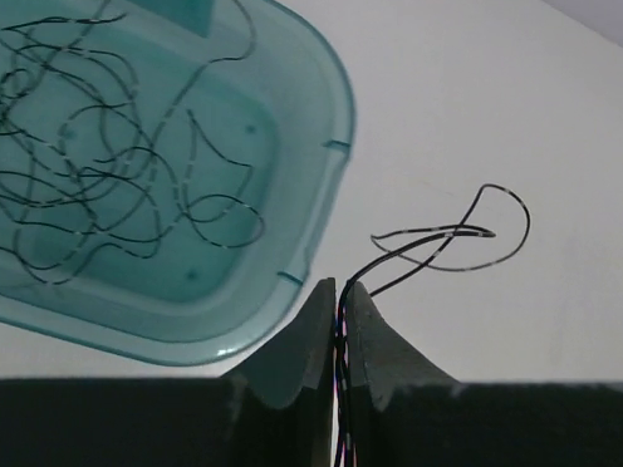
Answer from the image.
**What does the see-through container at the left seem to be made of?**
Translucent plastic

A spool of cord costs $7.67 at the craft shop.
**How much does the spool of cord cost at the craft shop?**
The spool of cord costs $7.67.

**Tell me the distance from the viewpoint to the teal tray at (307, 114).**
15.0 inches.

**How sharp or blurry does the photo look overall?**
Somewhat soft and slightly blurry

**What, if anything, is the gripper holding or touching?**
The gripper is holding a thin, dark, string-like strand with lighter marks along it.

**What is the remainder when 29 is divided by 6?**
Five

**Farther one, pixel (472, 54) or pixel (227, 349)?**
Pixel (472, 54).

